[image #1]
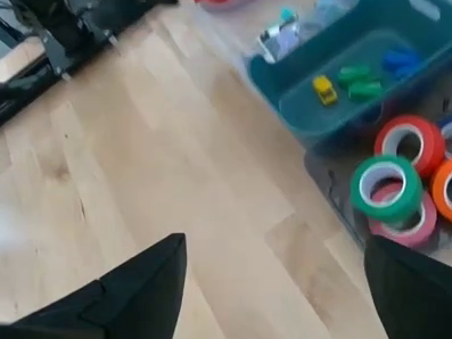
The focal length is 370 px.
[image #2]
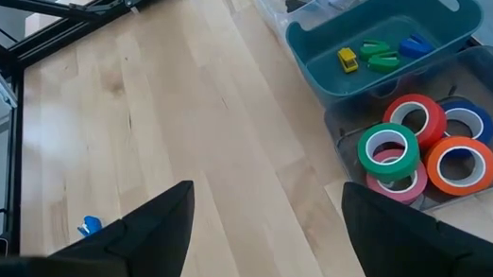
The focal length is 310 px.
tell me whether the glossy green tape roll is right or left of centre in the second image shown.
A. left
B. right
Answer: B
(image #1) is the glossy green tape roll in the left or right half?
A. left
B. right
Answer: B
